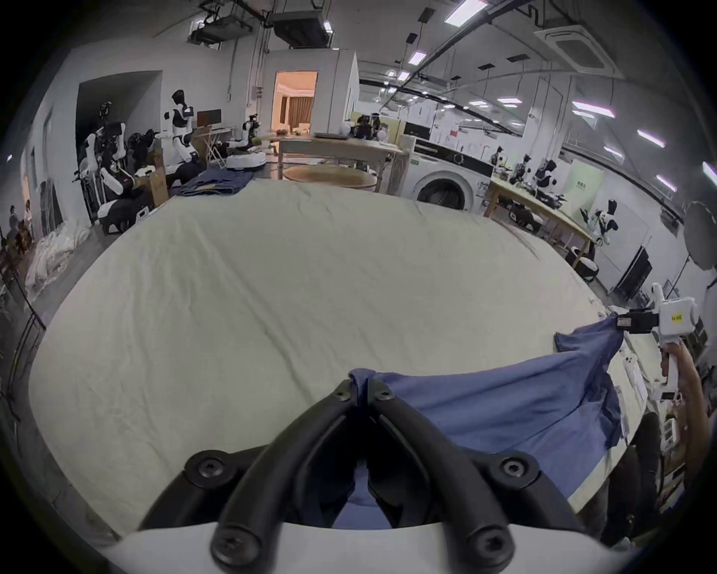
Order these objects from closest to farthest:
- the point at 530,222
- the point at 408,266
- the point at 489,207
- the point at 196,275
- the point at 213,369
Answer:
1. the point at 213,369
2. the point at 196,275
3. the point at 408,266
4. the point at 489,207
5. the point at 530,222

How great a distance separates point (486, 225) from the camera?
83.1 cm

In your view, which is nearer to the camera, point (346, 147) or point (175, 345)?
point (175, 345)

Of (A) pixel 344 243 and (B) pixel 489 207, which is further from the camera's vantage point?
(B) pixel 489 207

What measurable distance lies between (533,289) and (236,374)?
73.5 cm

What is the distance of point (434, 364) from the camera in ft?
0.919

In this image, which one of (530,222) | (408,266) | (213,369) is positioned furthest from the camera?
(530,222)

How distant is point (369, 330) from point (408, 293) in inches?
4.76

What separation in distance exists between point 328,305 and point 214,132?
4673mm

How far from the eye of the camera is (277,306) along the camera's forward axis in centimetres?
31.0

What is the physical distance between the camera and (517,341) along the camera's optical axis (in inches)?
13.25

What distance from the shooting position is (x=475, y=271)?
0.497 m

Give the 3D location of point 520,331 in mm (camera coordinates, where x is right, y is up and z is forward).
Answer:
(339, -92, 358)

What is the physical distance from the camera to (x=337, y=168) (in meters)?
1.736

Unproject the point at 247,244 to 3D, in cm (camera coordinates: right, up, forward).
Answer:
(-24.0, 9.2, 41.3)

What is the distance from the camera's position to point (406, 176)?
1177mm

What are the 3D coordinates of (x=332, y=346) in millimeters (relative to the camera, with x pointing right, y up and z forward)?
(-35, -79, 279)

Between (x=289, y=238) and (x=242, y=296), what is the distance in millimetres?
194

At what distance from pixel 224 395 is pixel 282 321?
13.2cm

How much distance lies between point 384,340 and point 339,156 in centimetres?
131.9

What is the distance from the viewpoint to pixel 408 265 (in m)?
0.456

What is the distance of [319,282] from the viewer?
1.202 ft

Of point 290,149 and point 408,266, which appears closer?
point 408,266
